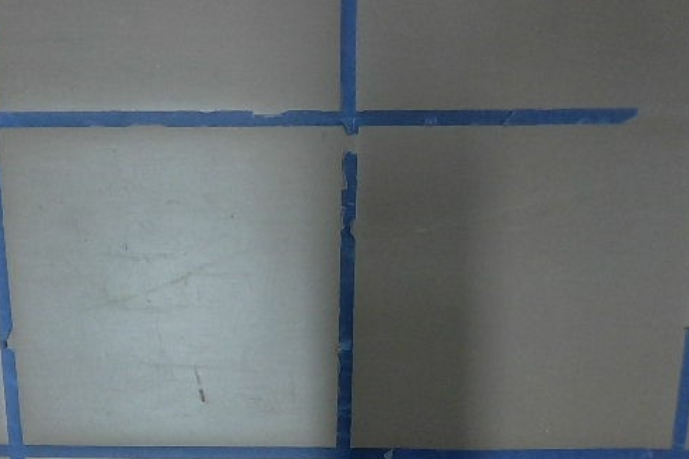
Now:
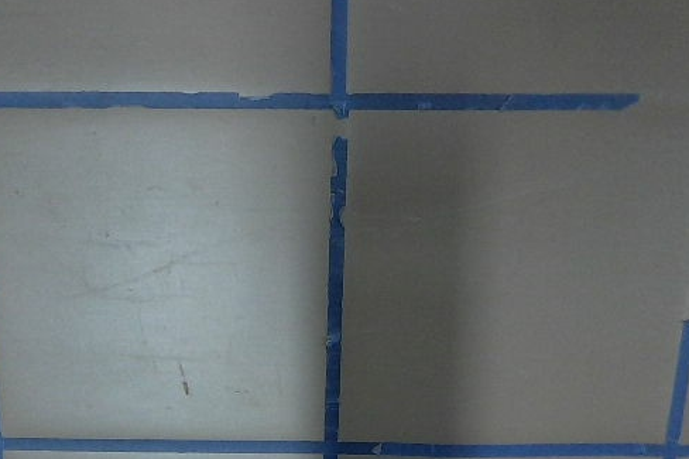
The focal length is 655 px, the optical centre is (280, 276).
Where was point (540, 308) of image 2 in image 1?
[545, 316]
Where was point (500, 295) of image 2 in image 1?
[506, 303]
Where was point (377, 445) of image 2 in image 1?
[388, 451]
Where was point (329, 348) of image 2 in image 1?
[341, 355]
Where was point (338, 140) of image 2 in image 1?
[347, 155]
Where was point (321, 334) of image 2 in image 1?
[332, 342]
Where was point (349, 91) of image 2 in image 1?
[358, 108]
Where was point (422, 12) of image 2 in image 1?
[427, 32]
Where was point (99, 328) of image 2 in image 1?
[118, 338]
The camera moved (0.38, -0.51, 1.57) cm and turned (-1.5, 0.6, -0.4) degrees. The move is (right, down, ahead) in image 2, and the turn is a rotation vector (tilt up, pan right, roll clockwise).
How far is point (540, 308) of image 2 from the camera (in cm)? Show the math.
Same point in image 1: (545, 316)
Lens distortion: small
Corrected for the turn = (545, 316) rotated by (1.5, -0.6, 0.4) degrees = (536, 300)
Parallax in y = 300 - 308 = -8 px, too small to triangulate
Estimated depth: about 43.8 cm
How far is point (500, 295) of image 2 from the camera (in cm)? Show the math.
Same point in image 1: (506, 303)
Lens distortion: small
Corrected for the turn = (506, 303) rotated by (1.5, -0.6, 0.4) degrees = (498, 287)
Parallax in y = 287 - 295 = -8 px, too small to triangulate
Estimated depth: about 43.6 cm
